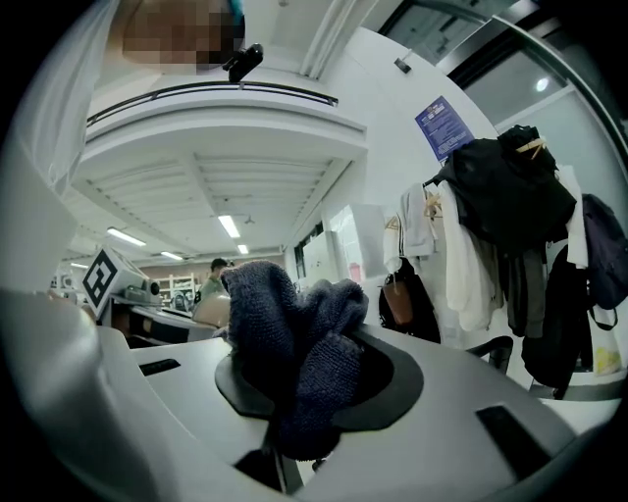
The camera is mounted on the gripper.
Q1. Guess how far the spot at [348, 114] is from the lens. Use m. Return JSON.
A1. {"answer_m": 1.302}

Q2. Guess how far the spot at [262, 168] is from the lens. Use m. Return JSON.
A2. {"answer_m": 1.780}

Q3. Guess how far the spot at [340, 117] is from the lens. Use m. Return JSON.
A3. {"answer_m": 1.234}

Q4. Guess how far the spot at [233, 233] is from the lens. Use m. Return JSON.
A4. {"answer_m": 2.973}

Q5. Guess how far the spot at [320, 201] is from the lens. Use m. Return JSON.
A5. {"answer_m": 2.560}

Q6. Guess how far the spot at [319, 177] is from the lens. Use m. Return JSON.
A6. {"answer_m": 2.215}

